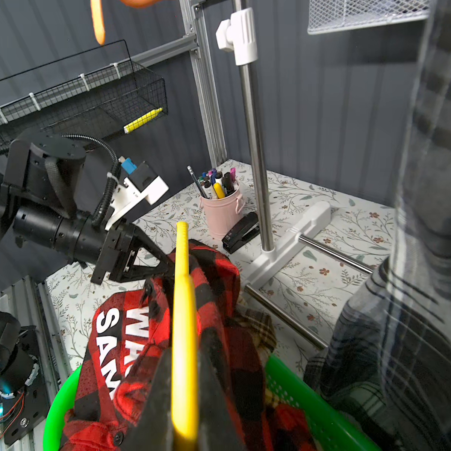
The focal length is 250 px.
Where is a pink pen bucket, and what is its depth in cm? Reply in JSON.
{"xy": [223, 210], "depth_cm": 56.5}
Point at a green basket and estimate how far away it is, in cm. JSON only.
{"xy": [298, 393], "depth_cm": 27.3}
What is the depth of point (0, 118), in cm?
56.4
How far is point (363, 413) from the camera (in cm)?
7.3
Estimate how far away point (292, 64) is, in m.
0.585
